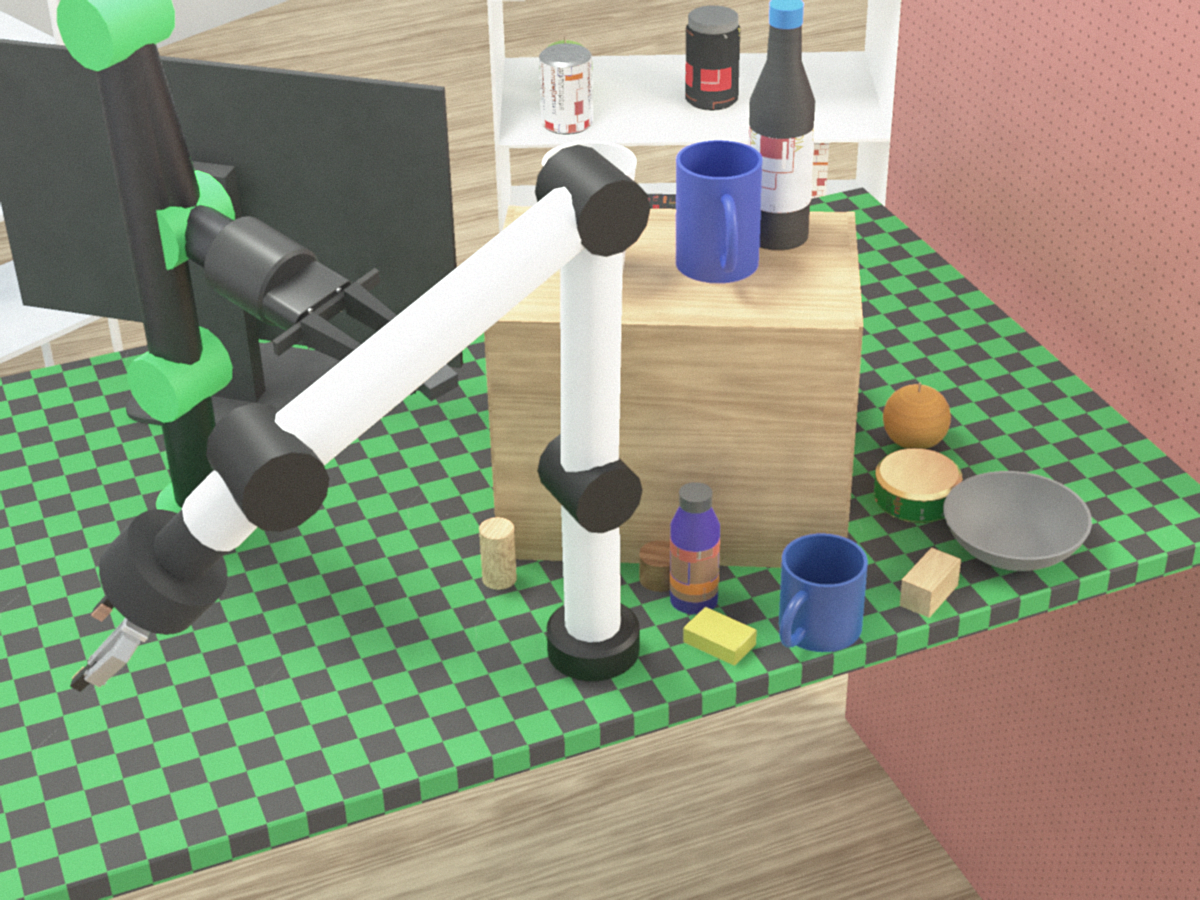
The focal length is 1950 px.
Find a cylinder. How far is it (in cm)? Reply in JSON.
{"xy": [655, 566], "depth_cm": 182.8}
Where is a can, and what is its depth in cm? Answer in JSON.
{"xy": [915, 484], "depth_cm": 191.8}
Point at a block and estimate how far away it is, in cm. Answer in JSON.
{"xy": [930, 582], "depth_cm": 180.1}
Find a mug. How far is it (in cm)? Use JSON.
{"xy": [821, 605], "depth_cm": 174.0}
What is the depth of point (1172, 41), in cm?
190.9
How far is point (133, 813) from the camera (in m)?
1.622
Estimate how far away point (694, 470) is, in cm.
181.2
